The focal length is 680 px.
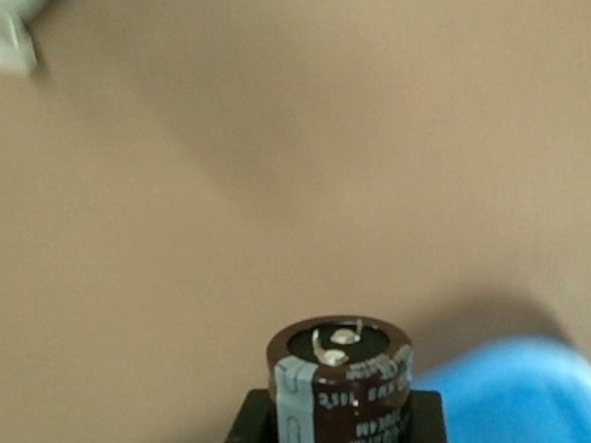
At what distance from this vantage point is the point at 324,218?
0.28 meters

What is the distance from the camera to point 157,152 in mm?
290

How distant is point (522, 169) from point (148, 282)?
16.7cm

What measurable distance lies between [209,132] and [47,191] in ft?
0.25

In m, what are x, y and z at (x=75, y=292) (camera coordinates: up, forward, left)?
(-0.031, 0.312, 0.096)

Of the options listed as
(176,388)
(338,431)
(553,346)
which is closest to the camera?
(338,431)

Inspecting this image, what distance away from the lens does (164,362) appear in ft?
1.02

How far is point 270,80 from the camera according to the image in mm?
275

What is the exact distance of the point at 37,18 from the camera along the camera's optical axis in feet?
0.94

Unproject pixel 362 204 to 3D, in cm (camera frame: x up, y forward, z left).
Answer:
(0.7, 28.0, -2.8)

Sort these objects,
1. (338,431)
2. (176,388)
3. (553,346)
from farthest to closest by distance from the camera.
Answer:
(176,388) → (553,346) → (338,431)

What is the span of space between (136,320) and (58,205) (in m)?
0.06

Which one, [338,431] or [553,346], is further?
[553,346]

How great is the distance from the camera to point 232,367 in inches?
12.09

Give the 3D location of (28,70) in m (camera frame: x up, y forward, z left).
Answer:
(0.063, 0.291, 0.109)

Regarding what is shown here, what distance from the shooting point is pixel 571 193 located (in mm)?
263

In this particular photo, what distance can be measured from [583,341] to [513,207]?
0.217 feet

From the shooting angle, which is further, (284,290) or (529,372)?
(284,290)

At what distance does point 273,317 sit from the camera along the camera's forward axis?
11.73 inches

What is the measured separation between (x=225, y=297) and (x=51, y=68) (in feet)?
0.39

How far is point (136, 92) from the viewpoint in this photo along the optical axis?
0.29 meters

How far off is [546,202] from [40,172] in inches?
8.41

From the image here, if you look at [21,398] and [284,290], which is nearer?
[284,290]
